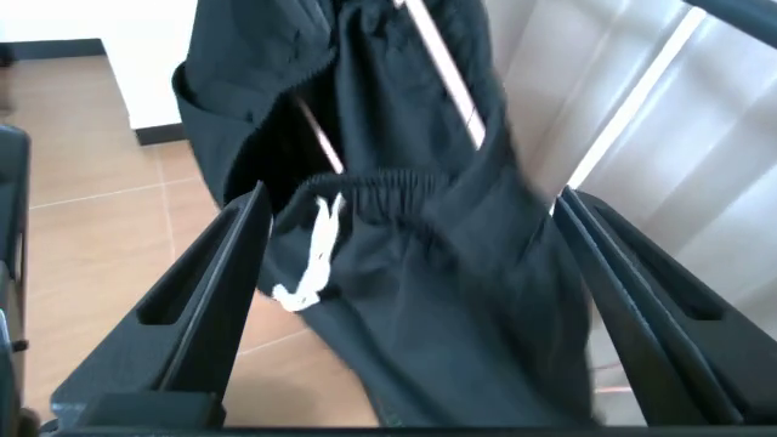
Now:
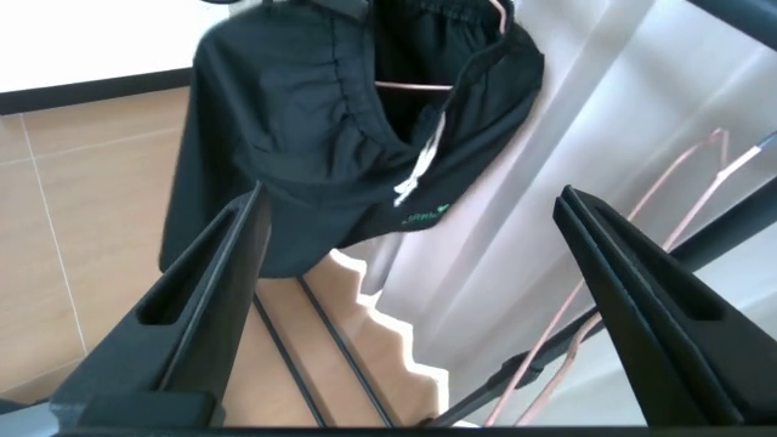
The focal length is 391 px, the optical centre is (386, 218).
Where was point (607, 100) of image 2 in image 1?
[768, 181]
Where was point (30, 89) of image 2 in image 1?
[167, 124]
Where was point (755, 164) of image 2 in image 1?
out of view
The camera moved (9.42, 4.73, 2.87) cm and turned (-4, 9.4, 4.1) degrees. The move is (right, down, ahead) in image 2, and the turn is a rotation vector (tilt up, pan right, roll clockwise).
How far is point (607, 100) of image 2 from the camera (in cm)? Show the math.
In image 1: (768, 181)
Lens distortion: too large to triangulate
Depth by eye ≈ 53.5 cm
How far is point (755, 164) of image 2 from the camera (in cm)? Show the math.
In image 1: out of view, so can't triangulate
Depth by eye ≈ 42.0 cm
